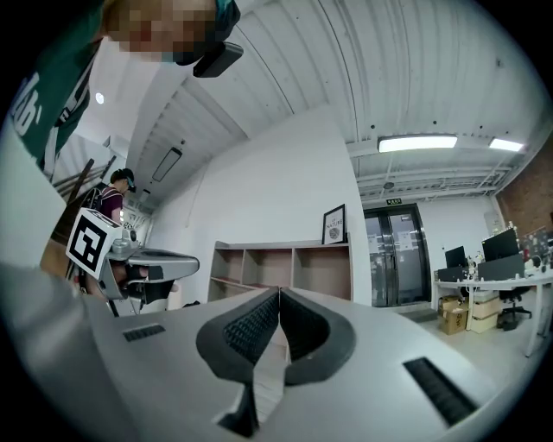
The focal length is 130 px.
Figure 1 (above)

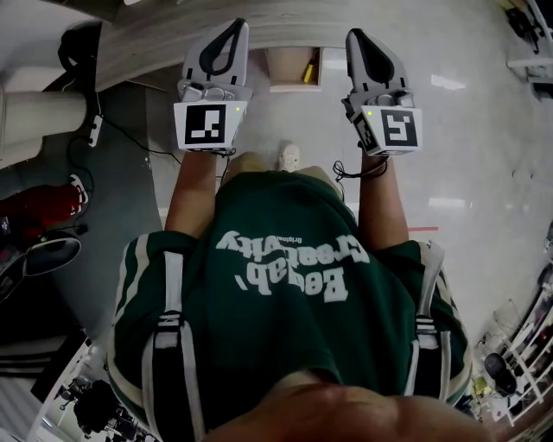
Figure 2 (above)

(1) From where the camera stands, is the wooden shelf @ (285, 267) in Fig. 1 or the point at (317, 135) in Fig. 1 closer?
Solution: the wooden shelf @ (285, 267) in Fig. 1
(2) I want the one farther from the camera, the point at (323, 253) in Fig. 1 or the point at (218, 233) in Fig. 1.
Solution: the point at (218, 233) in Fig. 1
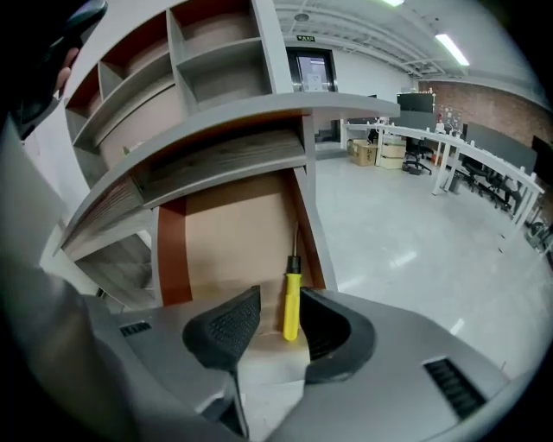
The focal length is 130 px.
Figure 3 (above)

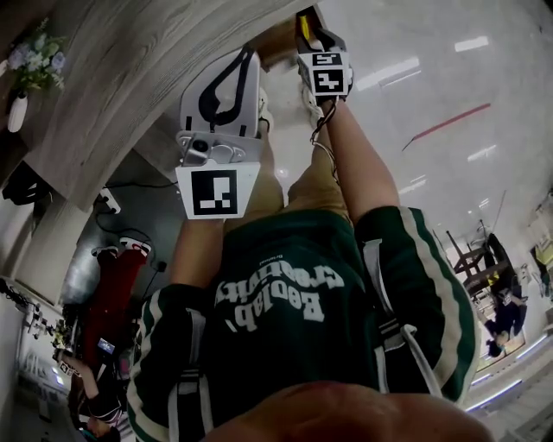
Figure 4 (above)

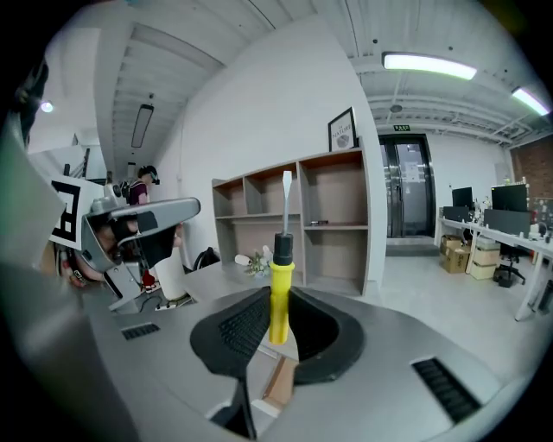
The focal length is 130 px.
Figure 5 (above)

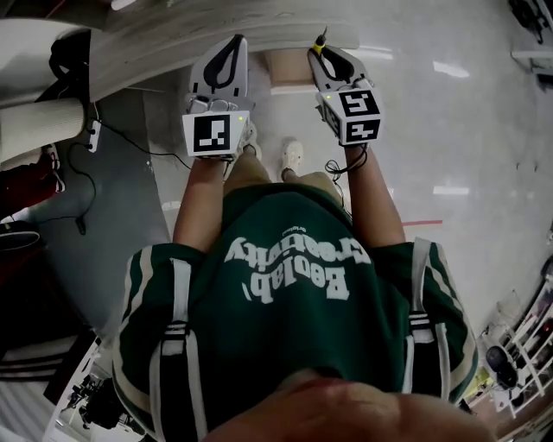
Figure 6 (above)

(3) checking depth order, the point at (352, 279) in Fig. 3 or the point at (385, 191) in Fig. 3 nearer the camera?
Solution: the point at (352, 279) in Fig. 3
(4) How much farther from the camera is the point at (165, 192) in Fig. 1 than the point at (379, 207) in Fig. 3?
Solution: 70.5 in
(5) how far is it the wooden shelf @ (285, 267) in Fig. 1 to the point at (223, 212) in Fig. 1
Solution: around 33.6 in
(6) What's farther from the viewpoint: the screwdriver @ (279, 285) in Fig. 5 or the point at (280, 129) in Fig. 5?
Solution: the point at (280, 129) in Fig. 5
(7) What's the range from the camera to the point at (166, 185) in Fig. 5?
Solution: around 69.9 in
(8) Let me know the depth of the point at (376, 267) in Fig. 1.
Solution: around 103.8 in
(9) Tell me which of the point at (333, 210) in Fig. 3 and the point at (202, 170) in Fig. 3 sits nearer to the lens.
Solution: the point at (202, 170) in Fig. 3
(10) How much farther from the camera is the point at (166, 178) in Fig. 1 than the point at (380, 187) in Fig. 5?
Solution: 74.5 in
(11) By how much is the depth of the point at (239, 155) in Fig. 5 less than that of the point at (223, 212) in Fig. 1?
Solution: 15.0 in
